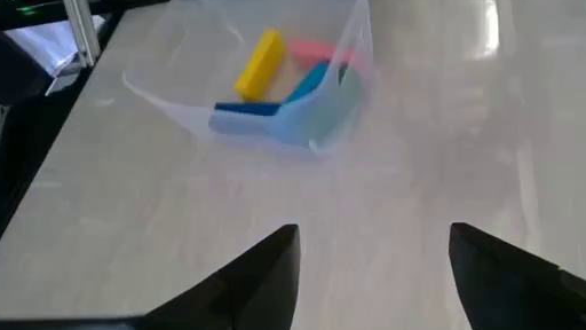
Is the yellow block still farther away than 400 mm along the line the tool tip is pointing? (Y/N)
N.
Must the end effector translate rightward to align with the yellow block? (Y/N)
N.
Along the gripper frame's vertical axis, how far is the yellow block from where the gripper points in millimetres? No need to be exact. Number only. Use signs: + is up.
27
